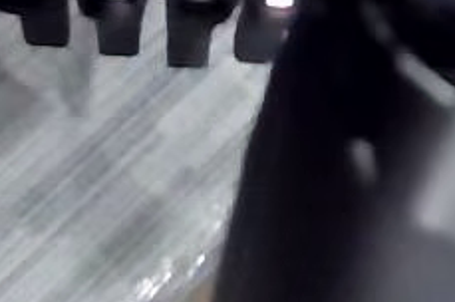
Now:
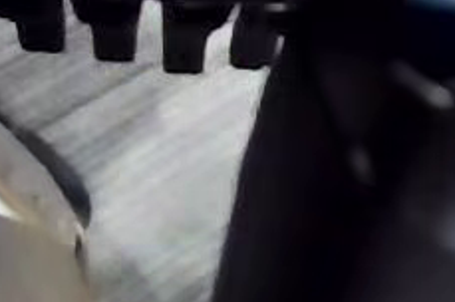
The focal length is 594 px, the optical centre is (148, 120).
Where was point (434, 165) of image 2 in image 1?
on the gripper
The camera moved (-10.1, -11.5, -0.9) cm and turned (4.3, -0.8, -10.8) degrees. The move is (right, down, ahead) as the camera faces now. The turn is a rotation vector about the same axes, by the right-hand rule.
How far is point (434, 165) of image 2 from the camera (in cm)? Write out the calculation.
Same point in image 1: it moves with the camera, so can't triangulate
Depth ~ 3.8 cm
